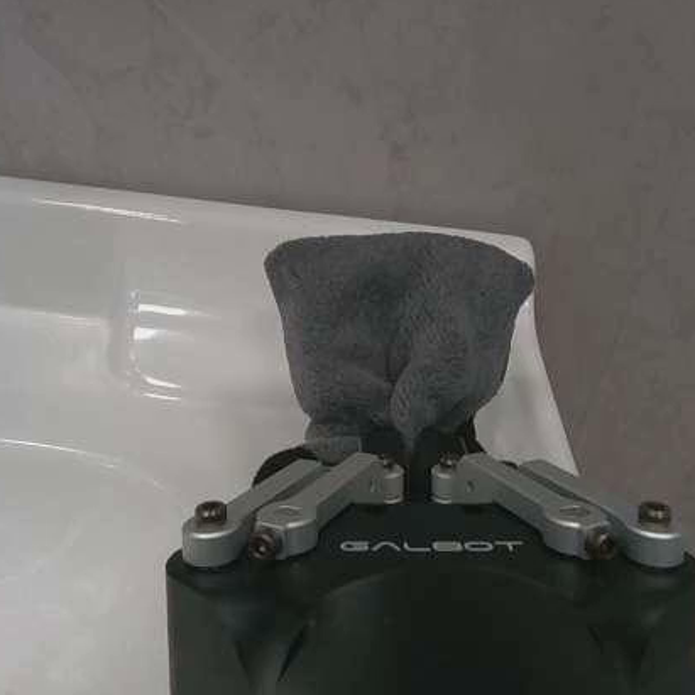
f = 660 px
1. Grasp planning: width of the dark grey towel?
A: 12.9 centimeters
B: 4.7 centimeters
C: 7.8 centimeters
C
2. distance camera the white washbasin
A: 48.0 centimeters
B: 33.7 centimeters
B
